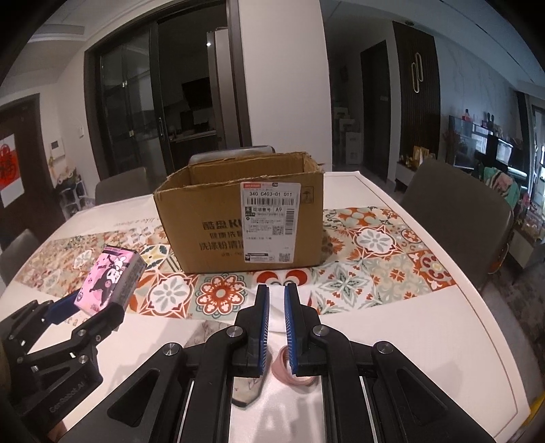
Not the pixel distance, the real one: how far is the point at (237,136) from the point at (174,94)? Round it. About 102 inches
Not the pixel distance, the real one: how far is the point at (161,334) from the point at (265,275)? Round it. About 7 inches
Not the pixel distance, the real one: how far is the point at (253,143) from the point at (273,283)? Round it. About 53 inches
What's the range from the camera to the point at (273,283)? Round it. About 12 inches
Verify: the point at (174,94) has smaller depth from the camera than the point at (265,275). No
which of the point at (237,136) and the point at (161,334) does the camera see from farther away The point at (237,136)
